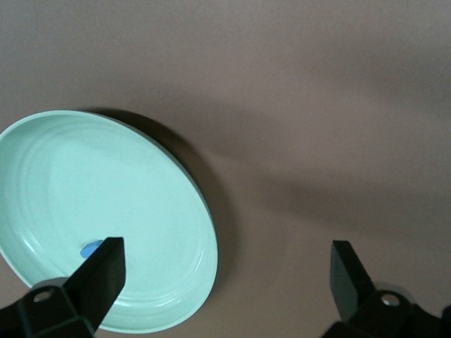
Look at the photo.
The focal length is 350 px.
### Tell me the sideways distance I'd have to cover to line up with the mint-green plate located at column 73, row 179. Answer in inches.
Left by 5.3 in

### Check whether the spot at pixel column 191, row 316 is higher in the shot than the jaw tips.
No

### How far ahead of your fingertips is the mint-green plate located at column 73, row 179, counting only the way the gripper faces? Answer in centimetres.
12.2 cm

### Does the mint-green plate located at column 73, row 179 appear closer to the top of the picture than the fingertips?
Yes

